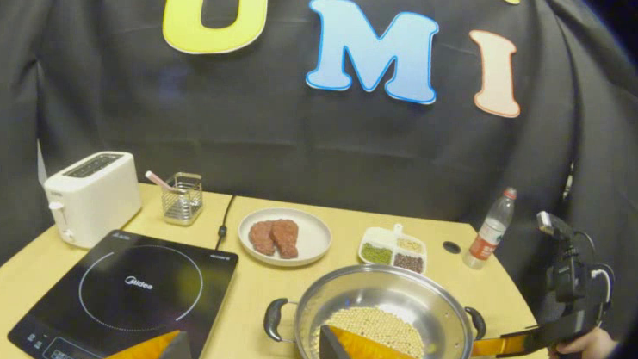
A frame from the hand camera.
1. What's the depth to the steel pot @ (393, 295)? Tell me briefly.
It's 44.0 cm away.
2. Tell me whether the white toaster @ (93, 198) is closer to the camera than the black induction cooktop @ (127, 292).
no
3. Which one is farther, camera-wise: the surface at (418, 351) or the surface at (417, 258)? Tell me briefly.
The surface at (417, 258) is more distant.
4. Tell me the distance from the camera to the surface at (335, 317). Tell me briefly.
The depth is 39.5 cm.
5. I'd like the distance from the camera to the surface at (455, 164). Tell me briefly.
I'd estimate 81.5 cm.
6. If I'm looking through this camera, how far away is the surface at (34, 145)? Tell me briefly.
55.1 cm or so.
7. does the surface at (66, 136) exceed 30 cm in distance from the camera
yes
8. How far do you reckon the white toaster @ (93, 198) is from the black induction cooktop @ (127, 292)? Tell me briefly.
Around 26.0 cm.
